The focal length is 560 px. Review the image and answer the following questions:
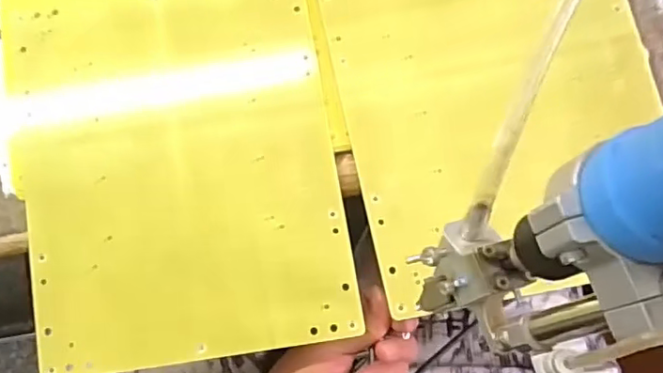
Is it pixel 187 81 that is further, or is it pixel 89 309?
pixel 187 81

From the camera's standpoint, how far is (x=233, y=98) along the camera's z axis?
36.2 centimetres

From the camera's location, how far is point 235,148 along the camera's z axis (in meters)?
0.354

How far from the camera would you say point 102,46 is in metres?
0.359

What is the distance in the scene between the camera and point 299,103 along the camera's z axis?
14.42 inches

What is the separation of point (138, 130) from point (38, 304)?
125 millimetres

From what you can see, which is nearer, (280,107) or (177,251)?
(177,251)

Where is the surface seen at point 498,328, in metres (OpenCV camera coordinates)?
(0.073, 0.064, 0.256)

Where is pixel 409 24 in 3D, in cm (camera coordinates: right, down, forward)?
(4.8, -10.3, 39.0)

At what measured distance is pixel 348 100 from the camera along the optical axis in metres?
0.373

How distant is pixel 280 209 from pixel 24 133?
0.169m

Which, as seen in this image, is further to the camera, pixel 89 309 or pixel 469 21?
pixel 469 21

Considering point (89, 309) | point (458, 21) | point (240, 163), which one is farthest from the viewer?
point (458, 21)

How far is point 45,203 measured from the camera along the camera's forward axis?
325 millimetres

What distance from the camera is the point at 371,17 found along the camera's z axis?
390 millimetres

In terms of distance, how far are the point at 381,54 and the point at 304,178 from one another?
0.098m

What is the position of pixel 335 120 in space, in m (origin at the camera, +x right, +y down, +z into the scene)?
(0.001, -0.041, 0.367)

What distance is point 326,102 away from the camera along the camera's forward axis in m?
0.369

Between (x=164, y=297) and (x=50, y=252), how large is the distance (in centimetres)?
7.6

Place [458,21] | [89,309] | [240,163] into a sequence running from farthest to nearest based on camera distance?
[458,21] > [240,163] > [89,309]

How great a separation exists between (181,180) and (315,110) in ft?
0.316

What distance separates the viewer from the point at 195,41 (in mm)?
371

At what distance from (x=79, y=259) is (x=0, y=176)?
7.9cm
